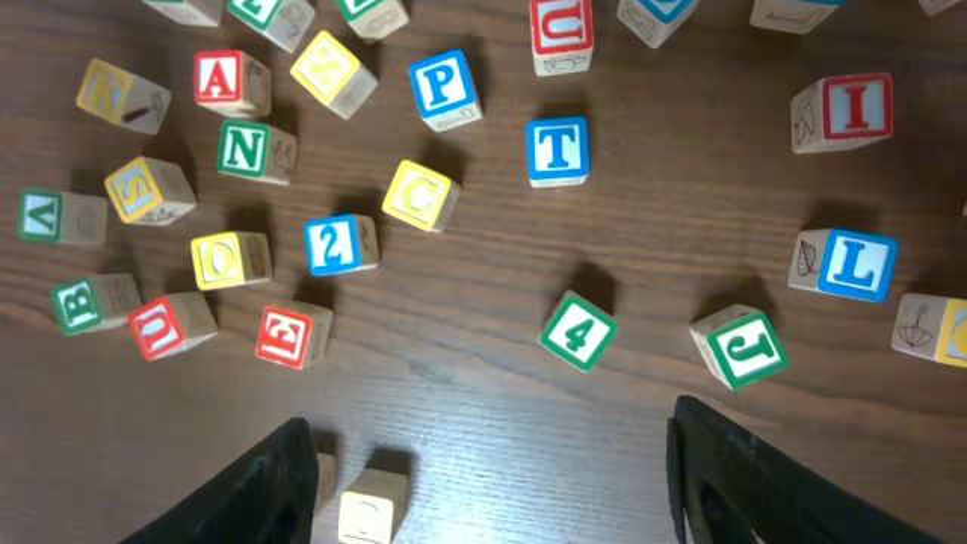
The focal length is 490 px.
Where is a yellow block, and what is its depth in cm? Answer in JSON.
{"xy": [373, 505], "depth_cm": 26.6}
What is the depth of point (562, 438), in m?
0.280
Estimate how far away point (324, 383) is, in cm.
30.1
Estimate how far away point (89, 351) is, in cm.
32.6
